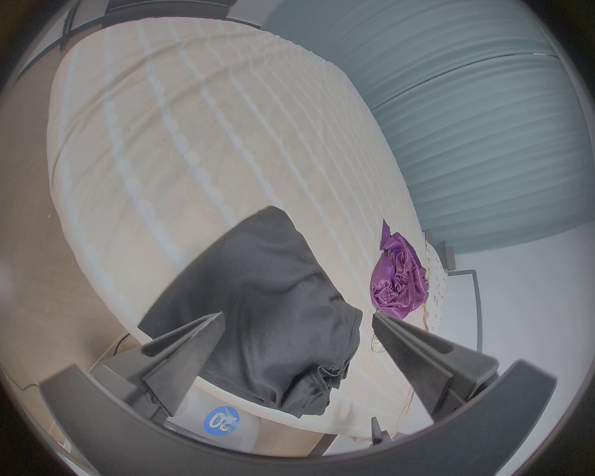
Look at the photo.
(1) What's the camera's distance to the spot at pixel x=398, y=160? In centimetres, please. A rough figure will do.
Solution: 124 centimetres
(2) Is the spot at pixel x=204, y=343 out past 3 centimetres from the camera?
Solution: yes
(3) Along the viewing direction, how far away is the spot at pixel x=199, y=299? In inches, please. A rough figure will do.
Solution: 6 inches
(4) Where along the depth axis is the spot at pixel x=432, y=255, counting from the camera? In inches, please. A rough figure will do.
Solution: 43 inches
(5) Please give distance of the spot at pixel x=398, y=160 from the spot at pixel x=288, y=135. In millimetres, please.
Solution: 1443 millimetres
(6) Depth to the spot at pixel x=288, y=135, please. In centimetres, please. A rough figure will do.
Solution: 28 centimetres
